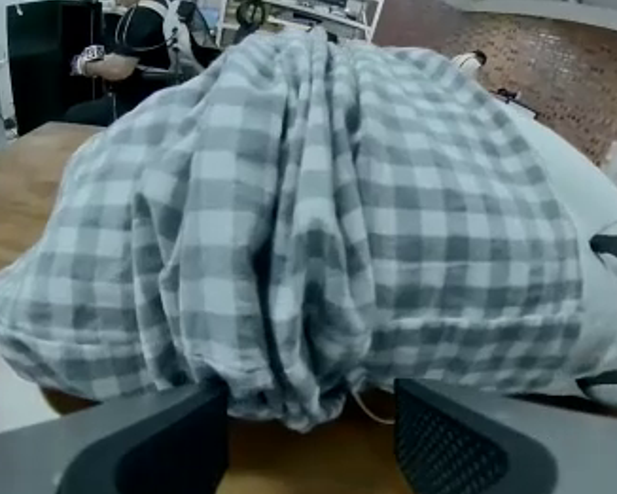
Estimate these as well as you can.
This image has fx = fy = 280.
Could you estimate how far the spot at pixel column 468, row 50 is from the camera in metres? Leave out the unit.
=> 3.53
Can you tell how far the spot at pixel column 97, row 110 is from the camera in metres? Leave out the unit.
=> 1.13
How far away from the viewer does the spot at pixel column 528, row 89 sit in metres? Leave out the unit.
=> 2.71
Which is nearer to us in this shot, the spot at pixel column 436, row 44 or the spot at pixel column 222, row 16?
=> spot at pixel column 222, row 16
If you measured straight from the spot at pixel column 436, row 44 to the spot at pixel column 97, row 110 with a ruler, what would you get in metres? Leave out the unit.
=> 5.23
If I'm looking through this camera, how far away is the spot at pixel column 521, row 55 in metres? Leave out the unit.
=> 2.75
